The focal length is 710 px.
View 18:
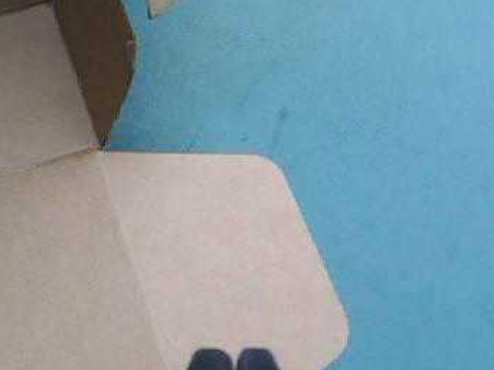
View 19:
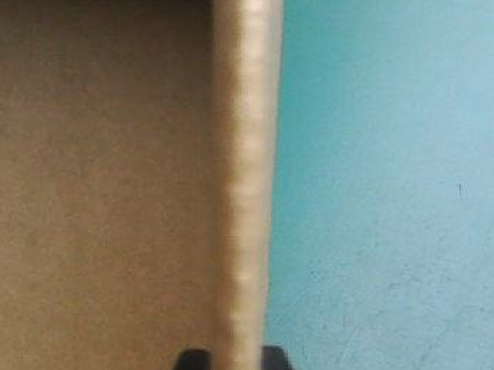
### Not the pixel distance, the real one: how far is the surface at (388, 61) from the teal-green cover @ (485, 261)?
approx. 180 mm

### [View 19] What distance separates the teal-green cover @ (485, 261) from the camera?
approx. 462 mm

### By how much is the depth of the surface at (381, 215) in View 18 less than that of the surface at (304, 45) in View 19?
112 mm

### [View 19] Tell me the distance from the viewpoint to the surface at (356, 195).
approx. 500 mm

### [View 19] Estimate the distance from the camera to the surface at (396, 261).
approx. 470 mm

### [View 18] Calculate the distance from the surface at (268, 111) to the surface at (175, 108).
approx. 66 mm

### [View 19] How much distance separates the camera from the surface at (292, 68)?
approx. 568 mm

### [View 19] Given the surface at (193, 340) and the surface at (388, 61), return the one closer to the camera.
the surface at (193, 340)

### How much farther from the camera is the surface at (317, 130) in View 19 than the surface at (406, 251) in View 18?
79 mm

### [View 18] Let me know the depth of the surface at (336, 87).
approx. 532 mm

